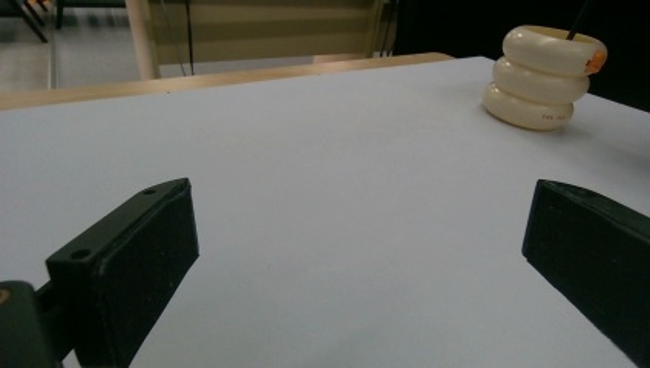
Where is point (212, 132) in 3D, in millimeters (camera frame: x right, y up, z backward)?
(-103, 47, -305)

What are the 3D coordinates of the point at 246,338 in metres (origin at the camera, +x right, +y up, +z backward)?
(-0.037, -0.072, -0.155)

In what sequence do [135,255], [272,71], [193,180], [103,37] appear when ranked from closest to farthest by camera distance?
[135,255] → [193,180] → [272,71] → [103,37]

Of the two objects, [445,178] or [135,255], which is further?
[445,178]

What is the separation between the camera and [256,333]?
0.157 m

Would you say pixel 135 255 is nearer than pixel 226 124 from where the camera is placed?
Yes

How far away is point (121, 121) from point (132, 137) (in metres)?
0.032

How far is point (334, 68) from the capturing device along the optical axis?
0.564 m

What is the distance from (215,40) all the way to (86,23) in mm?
2326

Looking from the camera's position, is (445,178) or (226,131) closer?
(445,178)

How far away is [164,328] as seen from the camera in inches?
6.06

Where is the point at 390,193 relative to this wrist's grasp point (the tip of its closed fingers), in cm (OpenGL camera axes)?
(4.1, -0.6, -14.8)

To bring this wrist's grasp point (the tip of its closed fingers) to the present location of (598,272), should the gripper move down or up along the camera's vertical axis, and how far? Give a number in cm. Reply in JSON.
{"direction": "down", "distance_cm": 1.8}

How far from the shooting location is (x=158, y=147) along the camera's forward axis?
0.274 metres

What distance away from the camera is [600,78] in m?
0.821

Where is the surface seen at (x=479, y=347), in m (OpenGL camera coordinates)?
(0.076, -0.081, -0.164)

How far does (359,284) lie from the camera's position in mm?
187

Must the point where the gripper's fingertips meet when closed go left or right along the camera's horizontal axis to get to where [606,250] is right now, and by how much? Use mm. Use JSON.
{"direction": "right", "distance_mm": 51}

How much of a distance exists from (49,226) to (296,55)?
1.681 metres

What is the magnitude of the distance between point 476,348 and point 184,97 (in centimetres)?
34.5

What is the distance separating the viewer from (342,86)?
0.439 m

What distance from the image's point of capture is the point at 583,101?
49.7 cm

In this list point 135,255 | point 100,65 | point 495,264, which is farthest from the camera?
point 100,65

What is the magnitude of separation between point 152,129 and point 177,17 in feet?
4.252

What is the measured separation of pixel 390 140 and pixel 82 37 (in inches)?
127.44

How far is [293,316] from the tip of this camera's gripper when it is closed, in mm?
89

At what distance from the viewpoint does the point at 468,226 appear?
0.239 metres
